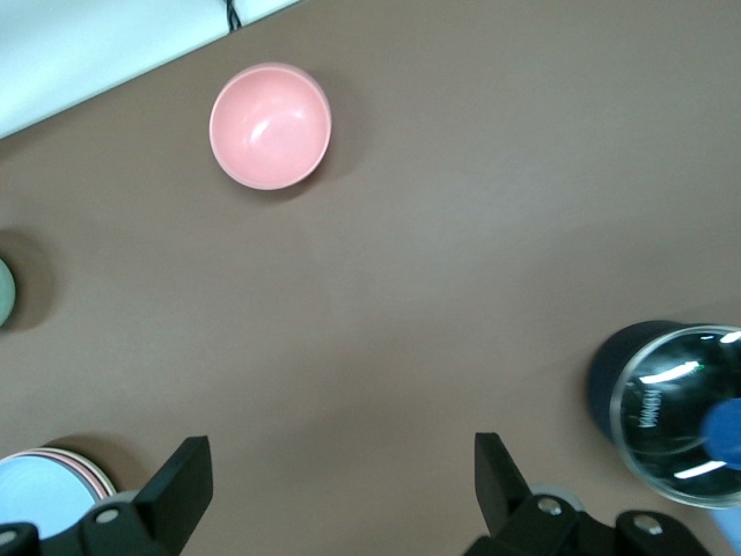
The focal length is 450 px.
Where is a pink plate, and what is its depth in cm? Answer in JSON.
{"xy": [271, 118], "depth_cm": 53.4}
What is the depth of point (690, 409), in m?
0.408
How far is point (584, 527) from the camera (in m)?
0.100
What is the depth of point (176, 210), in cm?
55.3
